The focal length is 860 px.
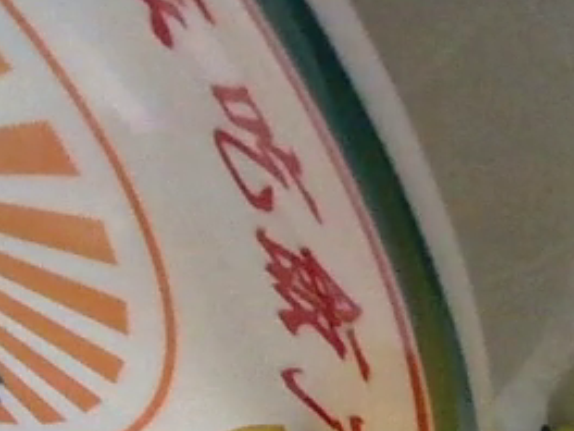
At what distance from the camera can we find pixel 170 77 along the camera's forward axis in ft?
0.253

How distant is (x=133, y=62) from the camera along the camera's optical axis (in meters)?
0.078

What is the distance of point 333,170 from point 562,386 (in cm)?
3.4

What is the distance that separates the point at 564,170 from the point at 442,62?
0.014 m

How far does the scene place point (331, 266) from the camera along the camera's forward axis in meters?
0.083

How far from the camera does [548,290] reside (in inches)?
3.07

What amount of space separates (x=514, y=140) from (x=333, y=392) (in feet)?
0.131

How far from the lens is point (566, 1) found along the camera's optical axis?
5.9 centimetres

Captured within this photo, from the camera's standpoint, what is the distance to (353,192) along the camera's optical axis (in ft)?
0.247

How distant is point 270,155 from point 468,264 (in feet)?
0.070

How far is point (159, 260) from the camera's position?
0.097 metres

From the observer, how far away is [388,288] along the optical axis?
0.081m

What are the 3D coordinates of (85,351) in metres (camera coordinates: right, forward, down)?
(-0.026, 0.120, 0.018)

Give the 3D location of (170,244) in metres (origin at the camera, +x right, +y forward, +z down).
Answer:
(-0.012, 0.094, 0.003)

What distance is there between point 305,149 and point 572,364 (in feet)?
0.114

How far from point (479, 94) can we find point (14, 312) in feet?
0.261

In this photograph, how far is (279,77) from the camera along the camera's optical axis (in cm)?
7.1

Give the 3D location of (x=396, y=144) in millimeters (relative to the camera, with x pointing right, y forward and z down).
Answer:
(9, 73, -6)
